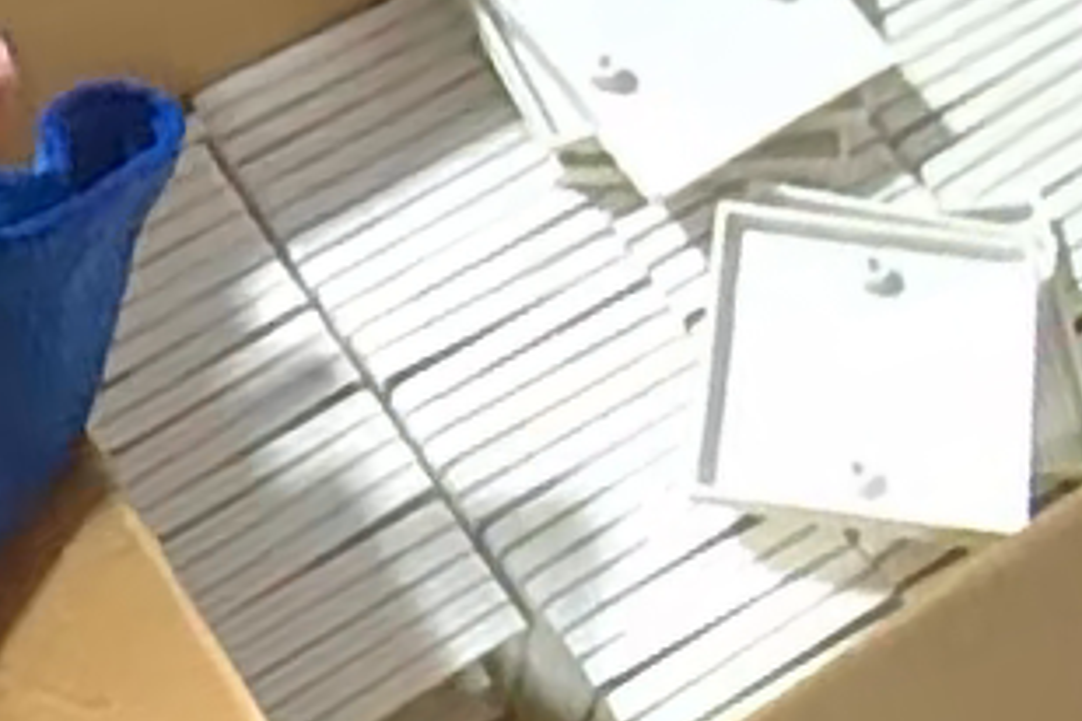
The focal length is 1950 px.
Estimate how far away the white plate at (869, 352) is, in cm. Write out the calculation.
Edge pixels: (702, 372), (1039, 372)
True span ≈ 9.0 cm
Span in pixels = 1039 − 702 = 337 px
Depth = focal length × true span / span in pixels = 1950 × 9.0 / 337 = 52.1 cm
